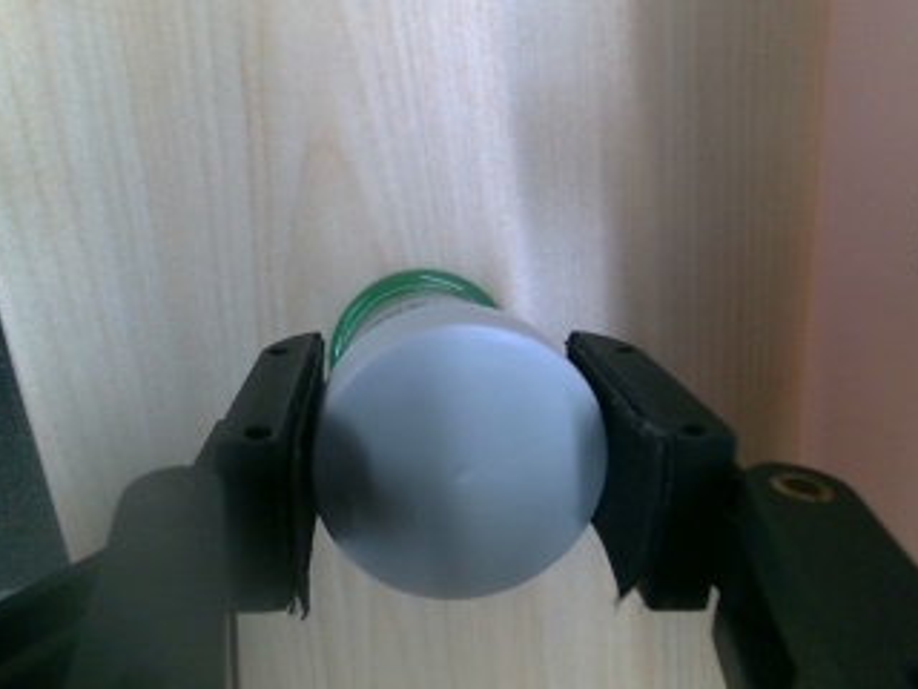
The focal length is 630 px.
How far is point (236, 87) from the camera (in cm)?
12.1
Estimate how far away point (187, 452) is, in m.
0.141
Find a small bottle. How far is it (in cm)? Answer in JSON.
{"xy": [460, 437], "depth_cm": 7.9}
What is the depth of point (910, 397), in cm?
10.7
